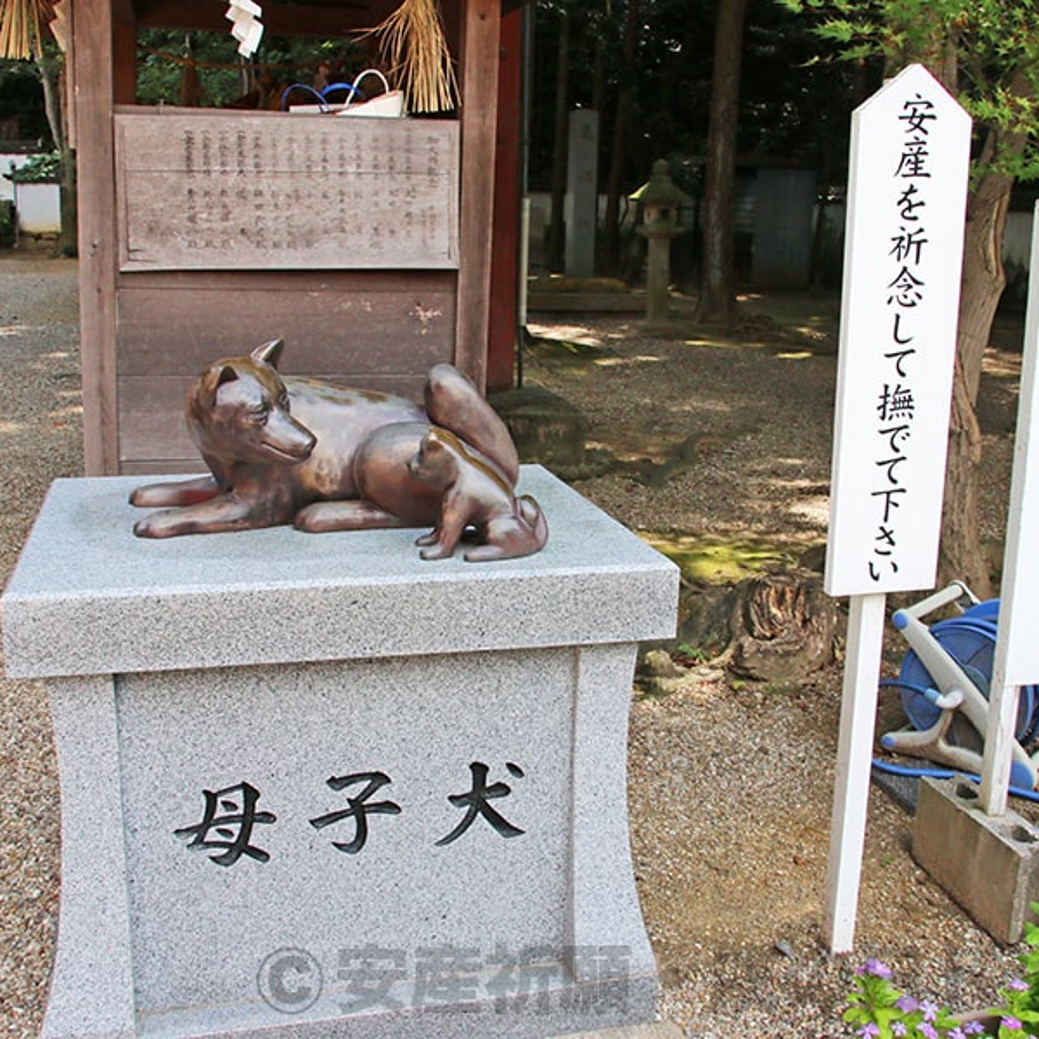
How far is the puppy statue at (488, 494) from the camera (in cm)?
255.1
